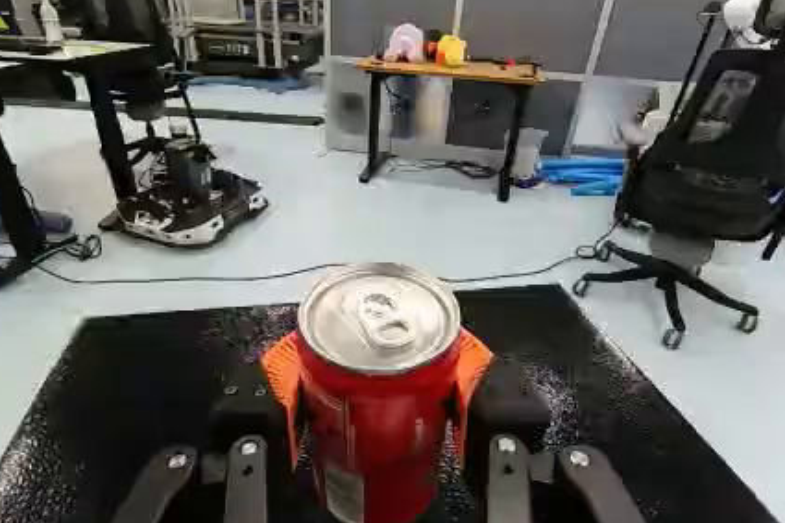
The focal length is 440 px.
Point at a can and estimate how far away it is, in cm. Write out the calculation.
Pixel: (379, 322)
Endpoints: (303, 391), (445, 401)
Apparent size = √((445 - 303)² + (401 - 391)²) = 142 px
True size ≈ 5.0 cm
Depth = focal length × true size / apparent size = 440 × 5.0 / 142 = 15.5 cm
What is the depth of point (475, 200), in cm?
265.5
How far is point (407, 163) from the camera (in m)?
3.15
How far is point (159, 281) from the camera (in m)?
1.80
